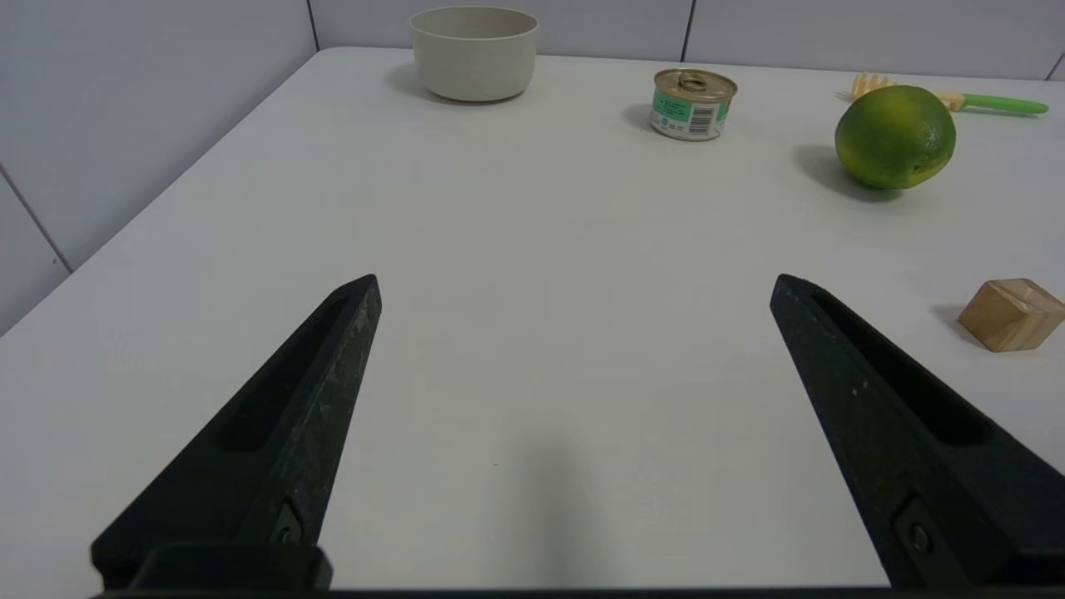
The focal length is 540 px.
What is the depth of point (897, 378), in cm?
8.9
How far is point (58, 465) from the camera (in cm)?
19.7
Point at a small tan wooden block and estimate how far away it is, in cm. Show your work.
Location: (1011, 314)
Edges: (987, 349), (1038, 284)
Size in pixels = sqrt((1038 - 987)**2 + (349 - 284)**2) = 83 px
Physical size ~ 3.8 cm
Distance = focal length * physical size / size in pixels = 540 * 3.8 / 83 = 24.7 cm
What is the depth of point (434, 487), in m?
0.195
